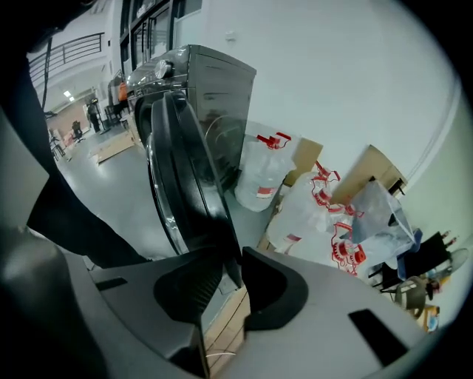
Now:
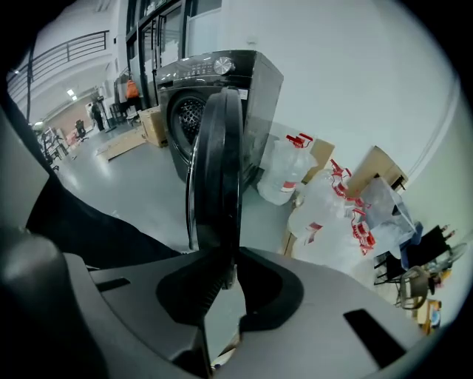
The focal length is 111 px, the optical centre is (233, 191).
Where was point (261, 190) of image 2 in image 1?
[238, 195]
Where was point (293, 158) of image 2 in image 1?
[265, 160]
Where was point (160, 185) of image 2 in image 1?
[139, 189]
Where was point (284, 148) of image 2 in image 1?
[257, 149]
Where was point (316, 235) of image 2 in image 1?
[293, 247]
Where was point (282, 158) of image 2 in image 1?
[255, 161]
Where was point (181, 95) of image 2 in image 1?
[143, 101]
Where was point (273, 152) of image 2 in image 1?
[247, 154]
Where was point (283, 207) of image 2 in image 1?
[262, 214]
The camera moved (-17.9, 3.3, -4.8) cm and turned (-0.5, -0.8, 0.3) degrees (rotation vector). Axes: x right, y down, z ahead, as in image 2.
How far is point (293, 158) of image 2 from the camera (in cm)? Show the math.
Same point in image 1: (265, 160)
Lens distortion: too large to triangulate
Estimated depth ≈ 60.5 cm
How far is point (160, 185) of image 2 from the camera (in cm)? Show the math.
Same point in image 1: (139, 189)
Lens distortion: too large to triangulate
Estimated depth ≈ 90.6 cm
